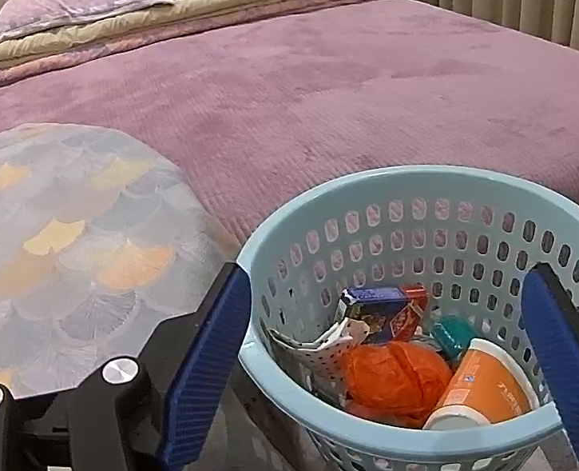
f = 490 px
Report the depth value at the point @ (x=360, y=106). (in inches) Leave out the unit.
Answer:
36.8
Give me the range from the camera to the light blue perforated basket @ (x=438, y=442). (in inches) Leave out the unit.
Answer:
8.2
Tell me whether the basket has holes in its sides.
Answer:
Yes, the basket's sides are covered in holes.
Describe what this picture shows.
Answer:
A gripper is positioned over a light blue perforated basket holding an orange-and-white cup, a crumpled orange item, a small dark box and other bits, with a pinkish carpet behind it and a scale-patterned surface to the left.
